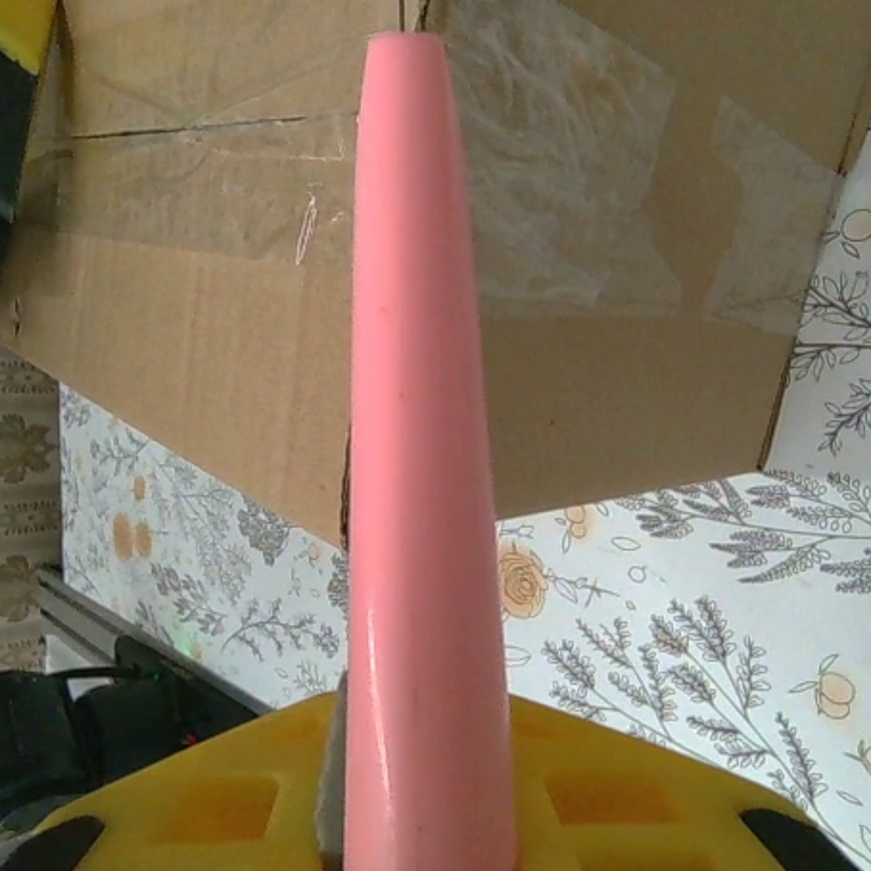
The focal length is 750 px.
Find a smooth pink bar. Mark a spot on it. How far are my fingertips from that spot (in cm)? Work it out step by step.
Where the fingertips would meet: at (419, 728), depth ≈ 9.3 cm
Smooth pink bar: at (428, 779), depth ≈ 5.3 cm
Forward = object depth − fingertip depth = 5.3 − 9.3 = -4.0 cm
Right of the fingertips ≈ 0.0 cm
Down from the fingertips ≈ -1.2 cm
Distance = √(forward² + right² + down²) = √((-4.0)² + 0.0² + (-1.2)²) = 4.2 cm
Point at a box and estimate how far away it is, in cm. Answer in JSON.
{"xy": [662, 131], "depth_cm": 15.3}
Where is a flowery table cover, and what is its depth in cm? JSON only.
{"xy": [802, 626], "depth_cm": 22.4}
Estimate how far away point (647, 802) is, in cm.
7.0
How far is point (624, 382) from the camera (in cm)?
16.8
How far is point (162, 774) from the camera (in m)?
0.07
